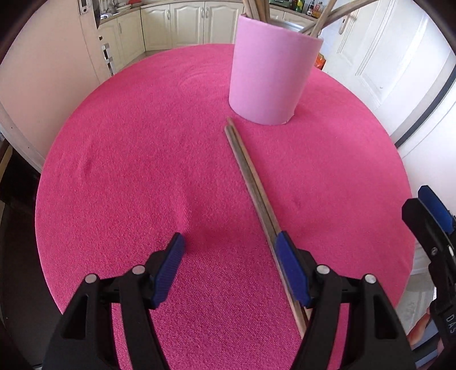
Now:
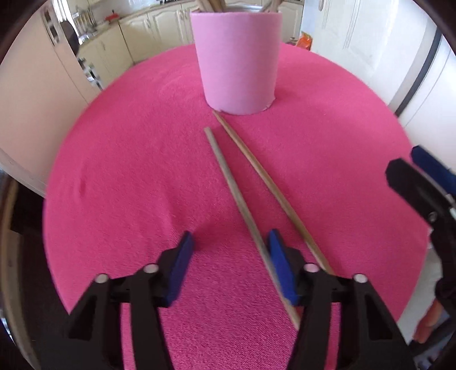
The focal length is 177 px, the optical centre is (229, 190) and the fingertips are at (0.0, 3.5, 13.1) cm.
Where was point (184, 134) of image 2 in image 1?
[205, 132]
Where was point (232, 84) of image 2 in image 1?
[263, 94]
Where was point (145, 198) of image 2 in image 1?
[160, 189]
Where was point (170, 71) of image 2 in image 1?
[194, 67]
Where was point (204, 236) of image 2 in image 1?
[219, 235]
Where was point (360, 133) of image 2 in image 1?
[365, 160]
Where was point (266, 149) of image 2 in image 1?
[283, 161]
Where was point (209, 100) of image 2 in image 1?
[233, 103]
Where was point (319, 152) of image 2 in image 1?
[329, 172]
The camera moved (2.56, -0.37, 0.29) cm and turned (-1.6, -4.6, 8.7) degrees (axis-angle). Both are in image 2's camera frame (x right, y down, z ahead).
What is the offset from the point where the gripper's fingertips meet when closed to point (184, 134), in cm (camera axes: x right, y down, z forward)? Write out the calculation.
Match in image 1: (205, 132)
Lens distortion: too large to triangulate
Depth: about 16.2 cm
Right of the camera: about -4.4 cm
Down from the camera: about -5.5 cm
From the fingertips = (right, down, depth) - fingertips = (-4.4, -5.5, 16.2) - (0.0, 3.5, 13.1) = (-4.4, -9.0, 3.1) cm
Between the fingers? no
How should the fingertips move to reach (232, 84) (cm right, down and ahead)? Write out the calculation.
Match in image 1: (263, 94)
Lens distortion: large, but it has little effect on this depth
Without the rotation = (263, 94) rotated by (1.6, 4.6, -8.7) degrees = (263, 81)
Parallax in x = 263 - 232 = 31 px
Pixels from centre = 263 - 229 = 34 px
Depth = (focal length * move right - pixels from centre * move ahead) / parallax = (177 * 2.56 - 34 * 0.29) / 31 = (453.12 - 9.86) / 31 = 443.26 / 31 = 14.3 cm
Right of the camera: about 0.3 cm
Down from the camera: about -9.9 cm
From the fingertips = (right, down, depth) - fingertips = (0.3, -9.9, 14.3) - (0.0, 3.5, 13.1) = (0.3, -13.4, 1.2) cm
Between the fingers? no
